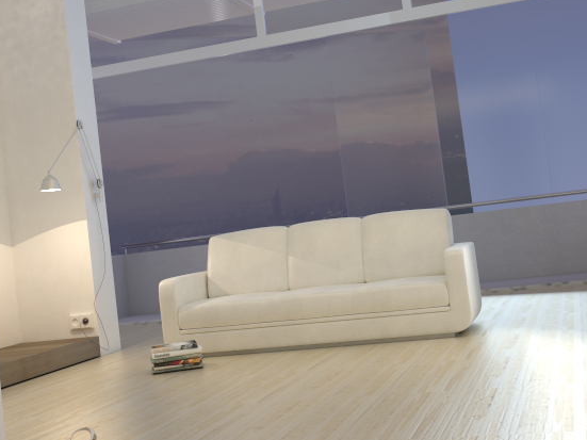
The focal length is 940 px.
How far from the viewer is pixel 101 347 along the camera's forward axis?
746 cm

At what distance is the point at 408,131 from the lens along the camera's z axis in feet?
30.8

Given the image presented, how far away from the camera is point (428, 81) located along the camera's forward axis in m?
9.31

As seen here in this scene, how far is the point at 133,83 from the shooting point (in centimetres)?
1425

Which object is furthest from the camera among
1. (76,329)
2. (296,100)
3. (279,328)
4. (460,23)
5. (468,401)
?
(296,100)

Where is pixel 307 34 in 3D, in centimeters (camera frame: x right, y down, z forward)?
(14, -190, 962)

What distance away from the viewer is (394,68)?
9.40 m

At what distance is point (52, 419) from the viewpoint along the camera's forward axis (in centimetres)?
479

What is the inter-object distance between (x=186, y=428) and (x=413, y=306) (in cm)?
243

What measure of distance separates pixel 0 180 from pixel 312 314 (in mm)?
2971

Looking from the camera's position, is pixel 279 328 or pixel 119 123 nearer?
pixel 279 328

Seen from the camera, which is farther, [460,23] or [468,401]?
[460,23]

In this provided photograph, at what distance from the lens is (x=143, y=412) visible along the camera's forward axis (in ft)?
15.3

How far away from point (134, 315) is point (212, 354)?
4.82 m

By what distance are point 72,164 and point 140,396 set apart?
2878 millimetres

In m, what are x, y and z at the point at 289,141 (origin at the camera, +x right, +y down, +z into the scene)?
(-0.07, -1.28, 15.22)

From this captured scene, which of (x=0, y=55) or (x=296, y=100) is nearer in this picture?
(x=0, y=55)

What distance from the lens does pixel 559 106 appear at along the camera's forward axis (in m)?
8.97

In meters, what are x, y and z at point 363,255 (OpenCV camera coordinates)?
(0.51, 0.25, 6.91)

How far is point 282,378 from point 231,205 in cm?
961

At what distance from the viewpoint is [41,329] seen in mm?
7636

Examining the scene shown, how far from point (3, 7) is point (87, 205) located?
5.93 ft

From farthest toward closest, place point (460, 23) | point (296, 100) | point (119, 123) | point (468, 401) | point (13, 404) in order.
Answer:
point (296, 100)
point (119, 123)
point (460, 23)
point (13, 404)
point (468, 401)
